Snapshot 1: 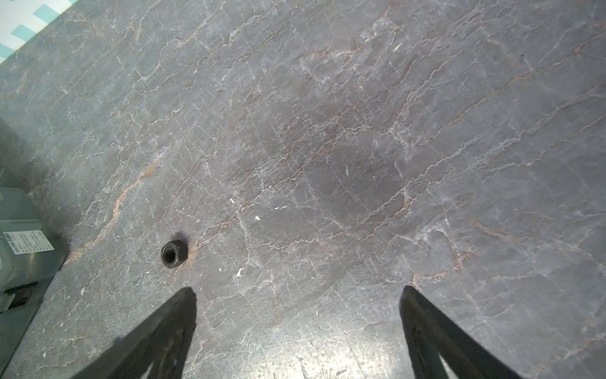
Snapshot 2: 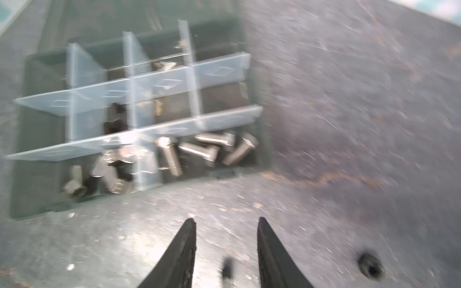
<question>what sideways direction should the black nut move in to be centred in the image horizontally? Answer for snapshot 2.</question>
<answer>left</answer>
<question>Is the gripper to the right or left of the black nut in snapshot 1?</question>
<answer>right</answer>
